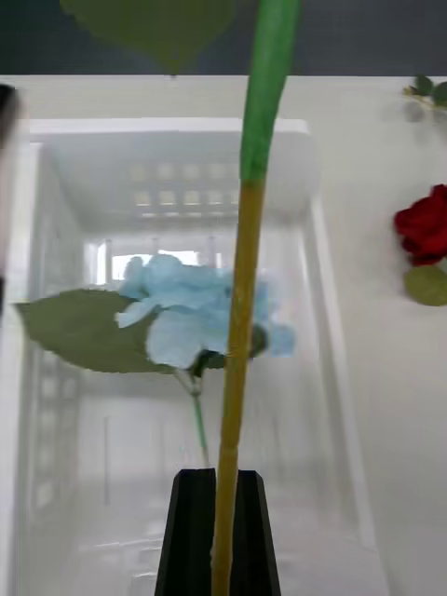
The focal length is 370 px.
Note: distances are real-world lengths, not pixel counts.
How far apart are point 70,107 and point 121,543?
0.47 m

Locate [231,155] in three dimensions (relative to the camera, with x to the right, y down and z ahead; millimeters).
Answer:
(9, -128, 325)

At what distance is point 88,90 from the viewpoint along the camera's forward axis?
1.454 feet

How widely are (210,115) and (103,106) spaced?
0.13 m

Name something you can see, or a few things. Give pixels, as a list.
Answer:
- blue flower stem (244, 279)

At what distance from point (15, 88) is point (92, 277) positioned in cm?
25.6

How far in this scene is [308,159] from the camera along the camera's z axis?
0.34 metres

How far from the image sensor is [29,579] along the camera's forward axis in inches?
9.24

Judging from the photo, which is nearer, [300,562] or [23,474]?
[23,474]

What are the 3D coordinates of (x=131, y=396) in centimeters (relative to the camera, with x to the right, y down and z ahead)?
(-8.5, 9.3, 34.4)

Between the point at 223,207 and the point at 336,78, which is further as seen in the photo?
the point at 336,78

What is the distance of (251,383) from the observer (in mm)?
359

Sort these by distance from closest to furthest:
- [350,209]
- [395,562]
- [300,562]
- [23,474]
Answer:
1. [23,474]
2. [300,562]
3. [395,562]
4. [350,209]

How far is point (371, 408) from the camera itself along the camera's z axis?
370 mm

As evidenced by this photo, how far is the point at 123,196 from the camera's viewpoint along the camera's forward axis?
0.36m

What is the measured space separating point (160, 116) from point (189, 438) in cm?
36.9

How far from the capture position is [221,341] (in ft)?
0.83

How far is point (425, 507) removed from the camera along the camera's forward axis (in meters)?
0.35
